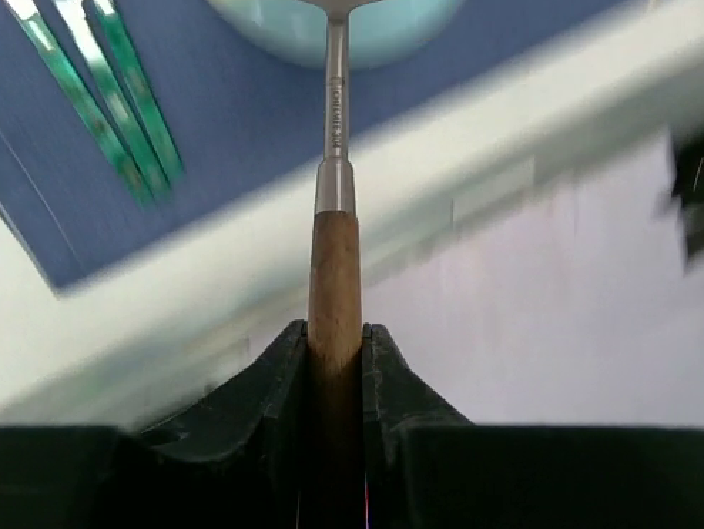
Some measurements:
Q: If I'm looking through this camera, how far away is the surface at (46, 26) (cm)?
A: 31.0 centimetres
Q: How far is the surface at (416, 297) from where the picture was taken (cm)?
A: 42.6 centimetres
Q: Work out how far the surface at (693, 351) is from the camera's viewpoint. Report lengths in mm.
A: 521 millimetres
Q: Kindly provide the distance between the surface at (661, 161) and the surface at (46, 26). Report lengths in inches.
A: 17.6 inches
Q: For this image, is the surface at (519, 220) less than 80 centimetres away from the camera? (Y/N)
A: Y
